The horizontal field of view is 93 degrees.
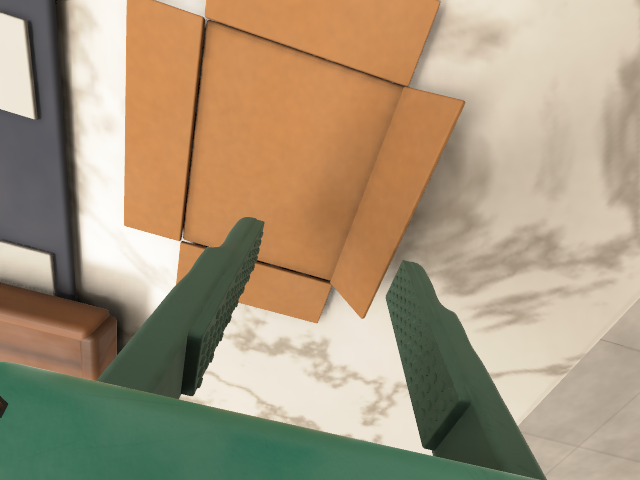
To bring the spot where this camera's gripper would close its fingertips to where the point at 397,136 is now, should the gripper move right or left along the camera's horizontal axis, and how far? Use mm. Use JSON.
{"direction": "right", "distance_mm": 34}

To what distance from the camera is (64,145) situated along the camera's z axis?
17.0 cm

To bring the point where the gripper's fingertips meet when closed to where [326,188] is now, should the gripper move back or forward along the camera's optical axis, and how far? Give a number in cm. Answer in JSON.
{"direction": "forward", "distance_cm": 2.8}

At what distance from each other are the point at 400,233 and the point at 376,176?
3.5 cm

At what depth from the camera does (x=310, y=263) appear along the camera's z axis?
0.642 ft

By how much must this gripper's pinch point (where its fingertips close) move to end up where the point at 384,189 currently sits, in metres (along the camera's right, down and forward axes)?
(0.030, -0.033, 0.013)

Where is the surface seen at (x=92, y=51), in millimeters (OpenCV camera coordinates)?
(-115, -95, 154)

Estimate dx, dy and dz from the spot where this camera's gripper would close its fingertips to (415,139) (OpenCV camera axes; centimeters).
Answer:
(4.1, -5.4, -0.3)

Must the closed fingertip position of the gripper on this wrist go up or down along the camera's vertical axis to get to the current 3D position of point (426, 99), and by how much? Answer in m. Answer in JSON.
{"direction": "up", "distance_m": 0.070}

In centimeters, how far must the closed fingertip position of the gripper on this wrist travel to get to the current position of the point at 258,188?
6.1

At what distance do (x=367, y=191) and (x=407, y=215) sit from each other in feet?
0.102

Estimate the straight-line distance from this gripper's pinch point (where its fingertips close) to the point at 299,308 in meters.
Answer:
0.076

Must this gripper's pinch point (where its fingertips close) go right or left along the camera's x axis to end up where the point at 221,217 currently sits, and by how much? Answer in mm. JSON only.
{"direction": "left", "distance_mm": 64}

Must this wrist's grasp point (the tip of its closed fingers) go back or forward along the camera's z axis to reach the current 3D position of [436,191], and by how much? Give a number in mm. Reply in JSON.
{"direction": "forward", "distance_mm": 30}

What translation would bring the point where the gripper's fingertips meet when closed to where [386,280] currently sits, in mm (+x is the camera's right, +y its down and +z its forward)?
(41, 21, 58)

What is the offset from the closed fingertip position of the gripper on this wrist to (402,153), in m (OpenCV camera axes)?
(0.036, -0.049, 0.003)

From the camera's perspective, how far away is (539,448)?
149.4 cm

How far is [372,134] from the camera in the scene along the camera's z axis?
0.524 feet

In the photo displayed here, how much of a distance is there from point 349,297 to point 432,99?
11.3 centimetres

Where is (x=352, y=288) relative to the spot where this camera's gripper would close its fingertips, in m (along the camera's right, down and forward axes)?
(0.015, 0.022, 0.035)
